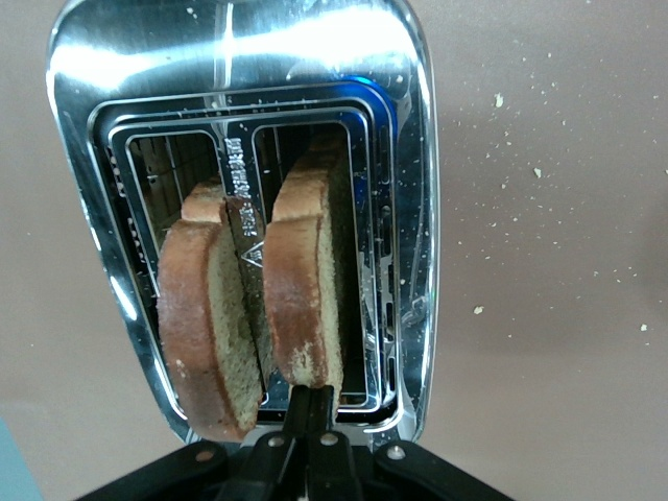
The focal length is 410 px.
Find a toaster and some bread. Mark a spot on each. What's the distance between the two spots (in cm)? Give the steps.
Toaster: at (174, 94), depth: about 14.4 cm
Bread: at (203, 320), depth: about 13.6 cm
Gap in the image plane: about 8.1 cm
Depth gap = 14.4 - 13.6 = 0.8 cm
Total distance = sqrt(gap in the image plane^2 + depth gap^2) = sqrt(8.1^2 + 0.8^2) = 8.1 cm
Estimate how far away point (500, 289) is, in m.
0.367
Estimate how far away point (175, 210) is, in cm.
18.6
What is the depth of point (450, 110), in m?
0.306
